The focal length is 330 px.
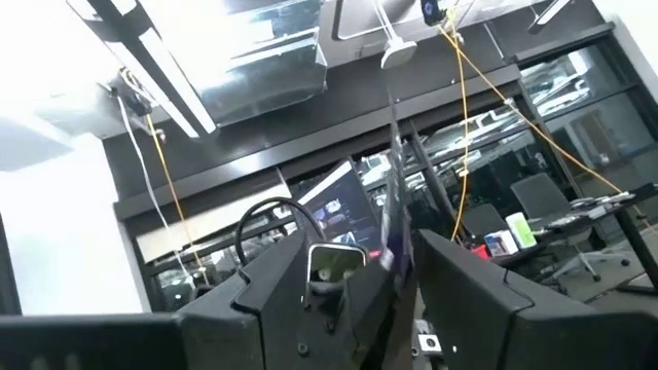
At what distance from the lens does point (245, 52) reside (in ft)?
7.91

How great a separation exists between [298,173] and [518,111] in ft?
9.42

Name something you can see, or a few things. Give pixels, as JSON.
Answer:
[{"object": "thin sachet", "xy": [396, 206]}]

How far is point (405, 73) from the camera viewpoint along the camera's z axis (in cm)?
389.3

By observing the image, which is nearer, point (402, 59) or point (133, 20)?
point (133, 20)

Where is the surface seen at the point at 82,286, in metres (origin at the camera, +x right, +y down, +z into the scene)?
(-2.023, 0.807, 2.636)

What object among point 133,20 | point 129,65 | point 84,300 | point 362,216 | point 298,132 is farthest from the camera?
point 298,132

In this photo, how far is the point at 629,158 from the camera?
163.17 inches

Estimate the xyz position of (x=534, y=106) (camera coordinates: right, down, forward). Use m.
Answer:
(2.497, -0.994, 4.166)

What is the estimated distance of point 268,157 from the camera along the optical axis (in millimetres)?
3441

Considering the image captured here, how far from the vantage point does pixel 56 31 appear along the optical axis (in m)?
2.04

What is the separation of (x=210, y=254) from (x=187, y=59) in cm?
190.9

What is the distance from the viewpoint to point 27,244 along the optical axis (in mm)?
2617

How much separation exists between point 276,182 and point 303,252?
11.429 ft

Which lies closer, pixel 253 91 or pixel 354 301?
pixel 354 301

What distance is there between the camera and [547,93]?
14.051 ft

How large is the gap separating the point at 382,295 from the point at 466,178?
163.10 inches

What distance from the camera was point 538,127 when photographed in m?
4.13
